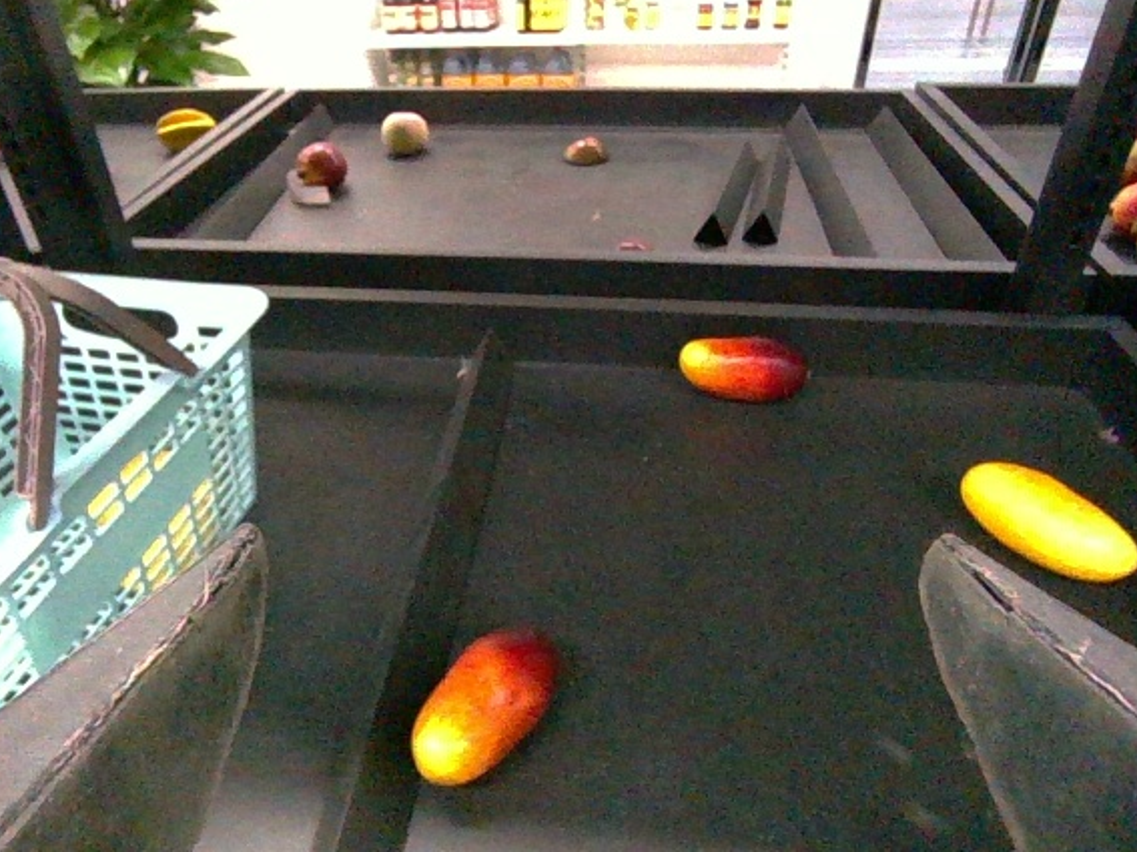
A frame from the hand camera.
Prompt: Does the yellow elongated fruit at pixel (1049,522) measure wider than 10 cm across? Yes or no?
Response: No.

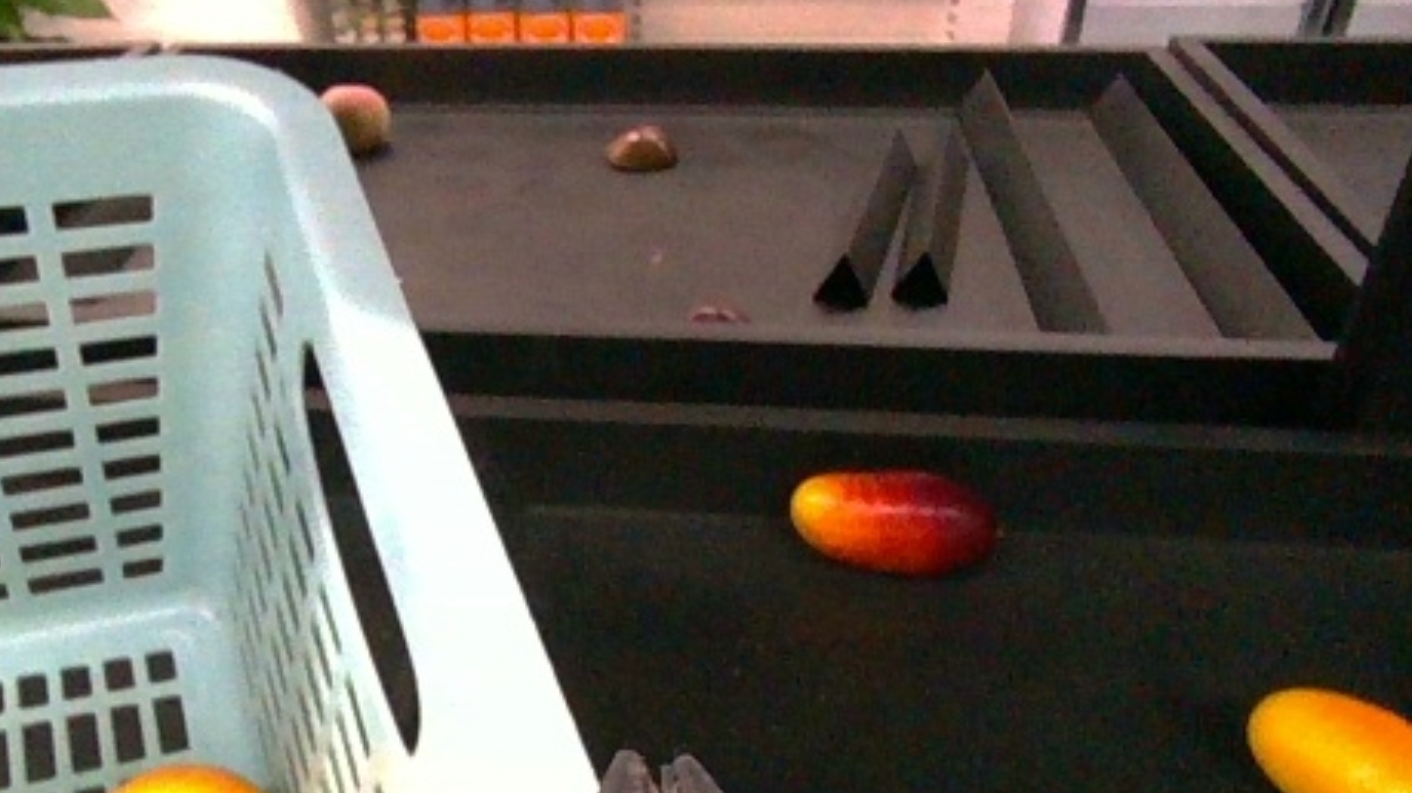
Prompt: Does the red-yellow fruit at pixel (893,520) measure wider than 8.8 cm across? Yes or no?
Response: No.

